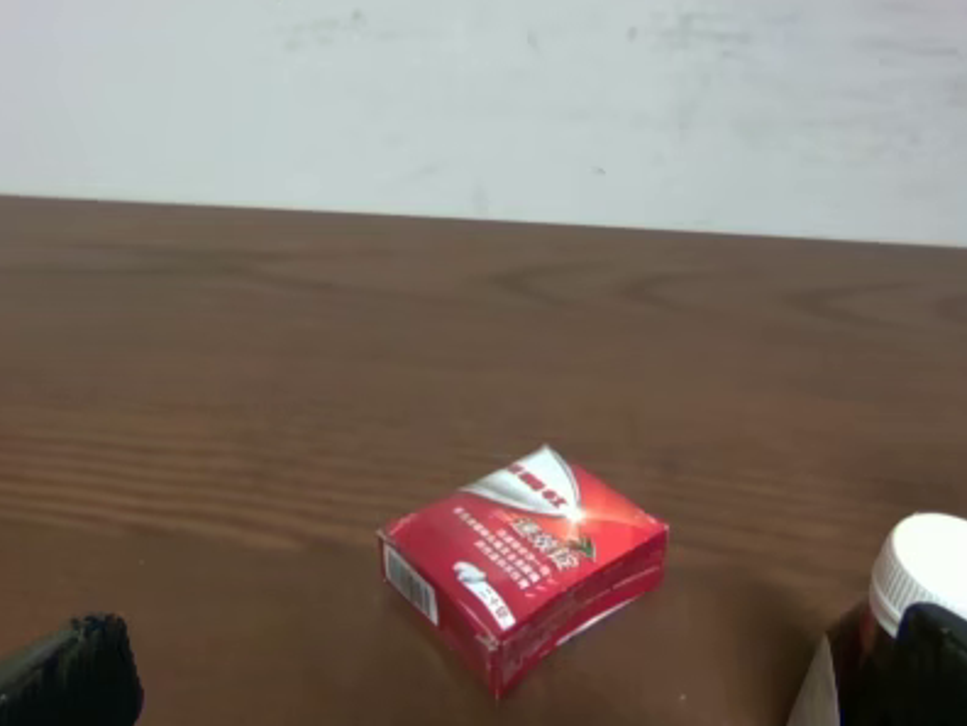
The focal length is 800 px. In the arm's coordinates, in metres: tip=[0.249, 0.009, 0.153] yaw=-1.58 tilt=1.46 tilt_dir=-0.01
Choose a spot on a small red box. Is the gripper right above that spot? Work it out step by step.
Small red box: at (523, 558)
Where the gripper would land: below the picture
Gap right in the picture ≈ 0.016 m
Gap up in the picture ≈ 0.137 m
Picture right, in the arm's axes = (cos(yaw), sin(yaw)) = (cos(-1.58), sin(-1.58)) = (-0.009, -1.000)
Picture up, in the arm's axes = (-sin(yaw), cos(yaw)) = (1.000, -0.009)
Move = gap right * picture right + gap up * picture up = 0.016 * (-0.009, -1.000) + 0.137 * (1.000, -0.009) = (0.137, -0.017) m
New position = tip + move = (0.249, 0.009) + (0.137, -0.017) = (0.386, -0.008) m
Distance to move = sqrt(0.137^2 + (-0.017)^2) = 0.138 m
Lined up (within 0.02 m)? 0.138 >= 0.02, so no
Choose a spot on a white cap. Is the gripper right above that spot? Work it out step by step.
White cap: at (946, 565)
Where the gripper would land: below the picture
Gap right in the picture ≈ 0.108 m
Gap up in the picture ≈ 0.068 m
Picture right, in the arm's axes = (cos(yaw), sin(yaw)) = (cos(-1.58), sin(-1.58)) = (-0.009, -1.000)
Picture up, in the arm's axes = (-sin(yaw), cos(yaw)) = (1.000, -0.009)
Move = gap right * picture right + gap up * picture up = 0.108 * (-0.009, -1.000) + 0.068 * (1.000, -0.009) = (0.067, -0.109) m
New position = tip + move = (0.249, 0.009) + (0.067, -0.109) = (0.316, -0.100) m
Distance to move = sqrt(0.067^2 + (-0.109)^2) = 0.128 m
Lined up (within 0.02 m)? 0.128 >= 0.02, so no
